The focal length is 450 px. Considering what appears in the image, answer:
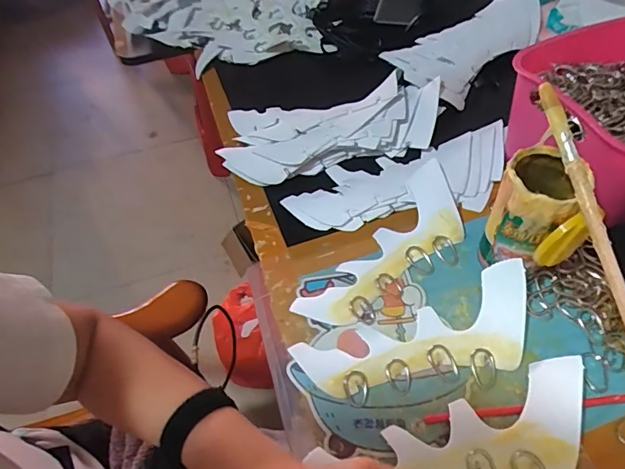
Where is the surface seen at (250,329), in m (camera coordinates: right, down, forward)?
(-0.153, 0.233, 1.109)

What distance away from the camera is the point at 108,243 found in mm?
1517

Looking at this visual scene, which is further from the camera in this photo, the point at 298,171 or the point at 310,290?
the point at 298,171

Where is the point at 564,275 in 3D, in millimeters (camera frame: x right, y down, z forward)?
(240, 39, 431)

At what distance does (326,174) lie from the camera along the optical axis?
1.807 feet

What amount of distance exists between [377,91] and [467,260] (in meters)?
0.259

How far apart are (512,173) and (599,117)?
0.156 meters

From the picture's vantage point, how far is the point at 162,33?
76.7cm

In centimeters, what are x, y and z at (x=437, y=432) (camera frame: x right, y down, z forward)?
(10.1, 16.0, 36.7)

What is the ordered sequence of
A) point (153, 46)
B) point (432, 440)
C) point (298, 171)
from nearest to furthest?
point (432, 440) < point (298, 171) < point (153, 46)

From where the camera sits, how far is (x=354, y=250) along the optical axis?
482mm

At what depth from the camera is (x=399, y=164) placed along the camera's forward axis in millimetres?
556

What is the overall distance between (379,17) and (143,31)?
0.404 m

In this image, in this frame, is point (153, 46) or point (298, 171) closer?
point (298, 171)

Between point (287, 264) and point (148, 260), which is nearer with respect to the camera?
point (287, 264)

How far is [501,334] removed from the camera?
0.402 m

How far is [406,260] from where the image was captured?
465 millimetres

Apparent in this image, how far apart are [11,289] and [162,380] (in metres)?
0.124

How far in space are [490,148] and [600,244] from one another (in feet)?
0.770

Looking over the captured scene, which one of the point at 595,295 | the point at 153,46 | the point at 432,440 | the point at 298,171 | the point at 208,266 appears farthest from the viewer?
the point at 208,266

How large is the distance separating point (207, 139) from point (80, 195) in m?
0.489

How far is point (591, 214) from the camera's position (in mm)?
339

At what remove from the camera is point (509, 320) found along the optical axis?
0.405m
